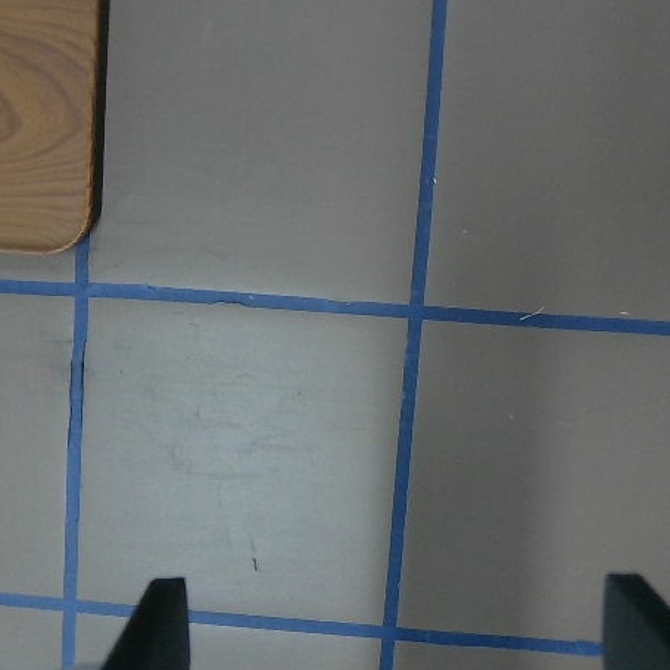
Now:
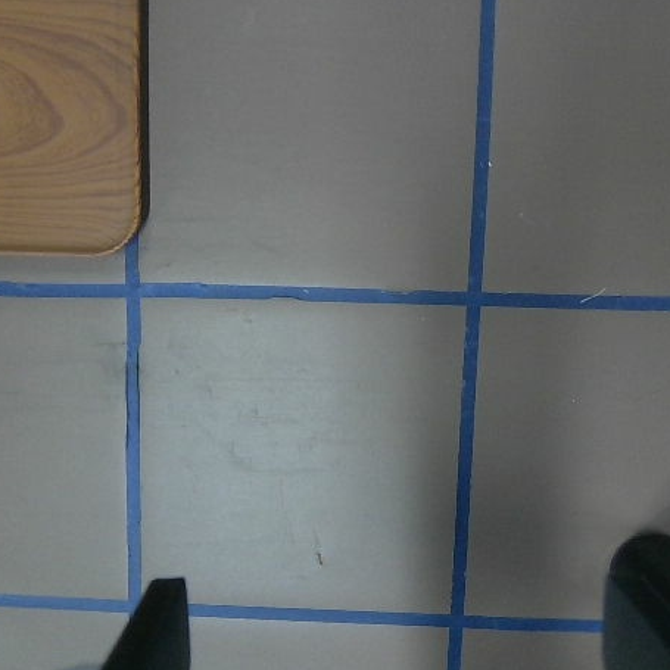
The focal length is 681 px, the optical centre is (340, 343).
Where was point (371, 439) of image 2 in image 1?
[310, 447]
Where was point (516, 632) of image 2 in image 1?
[447, 647]
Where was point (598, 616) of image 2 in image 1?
[528, 632]
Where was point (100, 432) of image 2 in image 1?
[43, 428]
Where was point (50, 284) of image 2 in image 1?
[1, 280]
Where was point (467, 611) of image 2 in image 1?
[400, 624]
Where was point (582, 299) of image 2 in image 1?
[521, 317]
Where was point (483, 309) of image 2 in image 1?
[424, 323]
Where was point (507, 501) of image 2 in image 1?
[442, 514]
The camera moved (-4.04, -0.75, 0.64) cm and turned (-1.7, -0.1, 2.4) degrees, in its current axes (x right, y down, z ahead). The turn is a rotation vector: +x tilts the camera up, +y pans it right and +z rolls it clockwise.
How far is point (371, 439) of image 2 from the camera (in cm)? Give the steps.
Same point in image 1: (310, 447)
Lens distortion: small
Without the rotation = (310, 447) rotated by (1.7, 0.1, -2.4) degrees = (315, 428)
Shift in x = 315 − 371 = -56 px
Pixels from centre = 315 − 340 = -25 px
Depth = (focal length × move right − pixels from centre × move ahead) ÷ shift = (681 × (-4.04) − (-25) × 0.64) ÷ (-56) = (-2751.24 − (-16)) ÷ (-56) = -2735.24 ÷ (-56) = 48.8 cm
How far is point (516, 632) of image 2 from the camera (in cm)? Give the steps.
Same point in image 1: (447, 647)
Lens distortion: small
Without the rotation = (447, 647) rotated by (1.7, 0.1, -2.4) degrees = (459, 618)
Shift in x = 459 − 516 = -57 px
Pixels from centre = 459 − 340 = 119 px
Depth = (focal length × move right − pixels from centre × move ahead) ÷ shift = (681 × (-4.04) − 119 × 0.64) ÷ (-57) = (-2751.24 − 76.16) ÷ (-57) = -2827.4 ÷ (-57) = 49.6 cm
